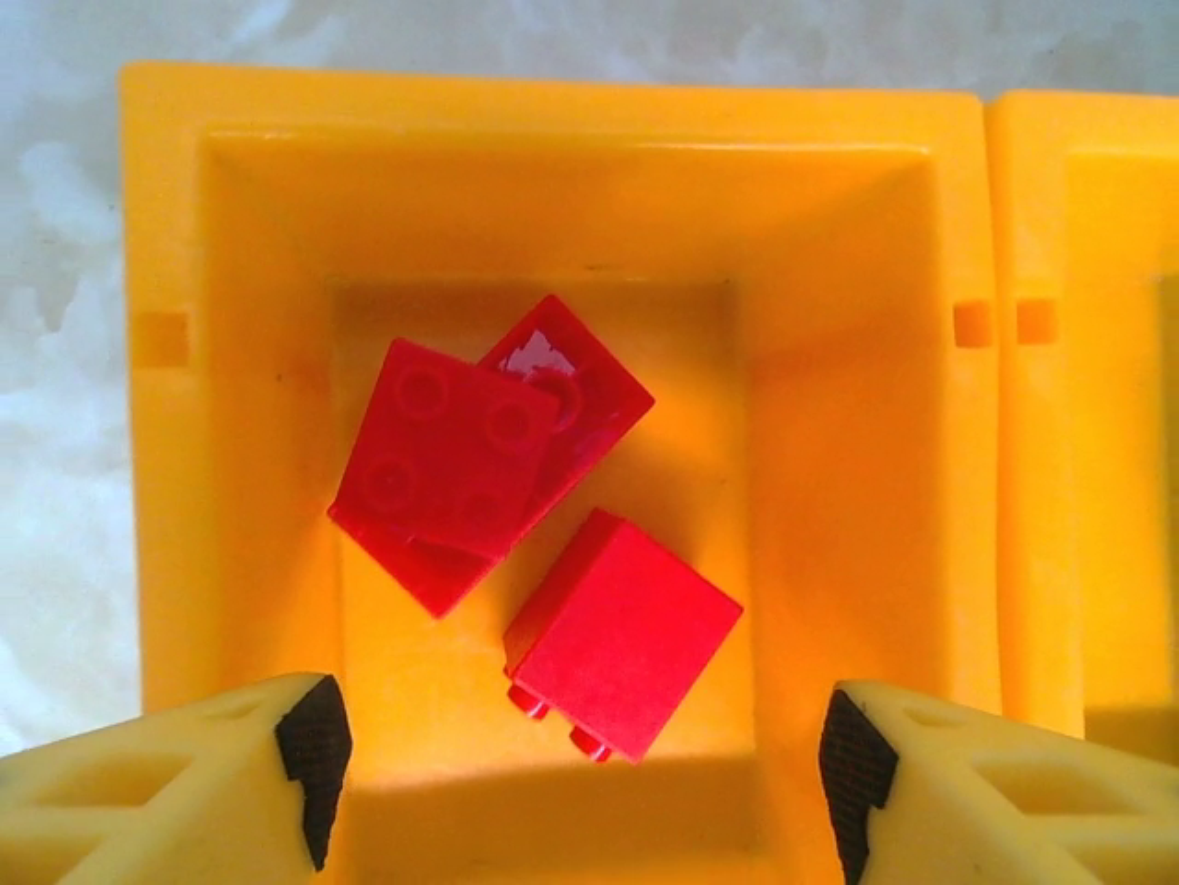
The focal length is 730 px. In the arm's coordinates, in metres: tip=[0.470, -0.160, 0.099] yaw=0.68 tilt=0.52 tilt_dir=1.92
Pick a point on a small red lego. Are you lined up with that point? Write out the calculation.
Small red lego: pixel (608, 646)
Spot straight below the gripper: (537, 632)
Offset right in the picture ≈ 0.014 m
Offset up in the picture ≈ -0.004 m
Picture right, in the arm's axes = (cos(yaw), sin(yaw)) = (cos(0.68), sin(0.68)) = (0.778, 0.629)
Picture up, in the arm's axes = (-sin(yaw), cos(yaw)) = (-0.629, 0.778)
Move = offset right × picture right + offset up × picture up = 0.014 × (0.778, 0.629) + (-0.004) × (-0.629, 0.778) = (0.013, 0.006) m
Goal = tip + move = (0.470, -0.160) + (0.013, 0.006) = (0.483, -0.154) m
Length of the move = √(0.013² + 0.006²) = 0.014 m
Lined up (within 0.02 m)? 0.014 < 0.02, so yes
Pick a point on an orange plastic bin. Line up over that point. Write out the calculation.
Orange plastic bin: pixel (776, 253)
Spot straight below the gripper: (537, 632)
Offset right in the picture ≈ 0.047 m
Offset up in the picture ≈ 0.076 m
Picture right, in the arm's axes = (cos(yaw), sin(yaw)) = (cos(0.68), sin(0.68)) = (0.778, 0.629)
Picture up, in the arm's axes = (-sin(yaw), cos(yaw)) = (-0.629, 0.778)
Move = offset right × picture right + offset up × picture up = 0.047 × (0.778, 0.629) + 0.076 × (-0.629, 0.778) = (-0.011, 0.089) m
Goal = tip + move = (0.470, -0.160) + (-0.011, 0.089) = (0.459, -0.071) m
Length of the move = √((-0.011)² + 0.089²) = 0.090 m
Lined up before the move (within 0.02 m)? 0.090 ≥ 0.02, so no
